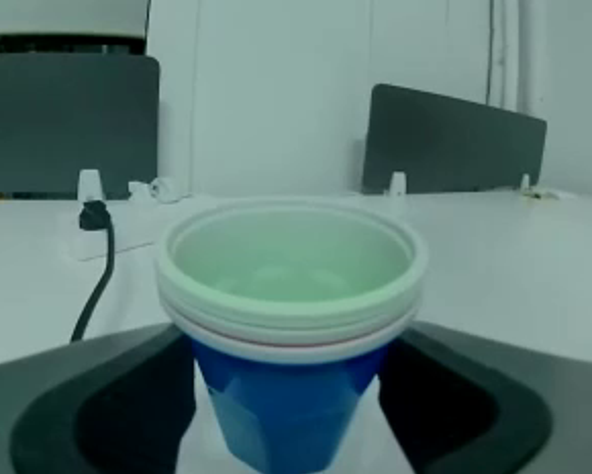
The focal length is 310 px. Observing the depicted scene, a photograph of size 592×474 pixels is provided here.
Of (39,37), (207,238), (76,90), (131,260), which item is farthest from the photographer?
(39,37)

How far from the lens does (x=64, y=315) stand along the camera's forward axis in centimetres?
20.8

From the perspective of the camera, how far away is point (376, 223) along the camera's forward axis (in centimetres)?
9.7

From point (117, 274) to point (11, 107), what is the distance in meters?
0.382

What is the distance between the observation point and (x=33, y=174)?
0.418 meters

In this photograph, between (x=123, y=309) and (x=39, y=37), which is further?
(x=39, y=37)

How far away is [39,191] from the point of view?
0.433m

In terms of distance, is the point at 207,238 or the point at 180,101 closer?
the point at 207,238

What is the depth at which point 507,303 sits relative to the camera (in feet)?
0.904

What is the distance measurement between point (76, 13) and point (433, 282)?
0.905 metres

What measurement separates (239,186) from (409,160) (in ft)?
1.299

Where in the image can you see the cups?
(290, 287)

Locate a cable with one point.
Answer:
(109,258)

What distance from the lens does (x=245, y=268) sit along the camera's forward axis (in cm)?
10.3

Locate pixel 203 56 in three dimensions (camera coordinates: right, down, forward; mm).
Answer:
(-186, -353, 527)

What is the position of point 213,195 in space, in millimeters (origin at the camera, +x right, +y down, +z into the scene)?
(-175, -86, 636)

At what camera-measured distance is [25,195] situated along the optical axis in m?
0.434

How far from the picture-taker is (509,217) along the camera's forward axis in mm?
578

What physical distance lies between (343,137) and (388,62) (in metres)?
0.243
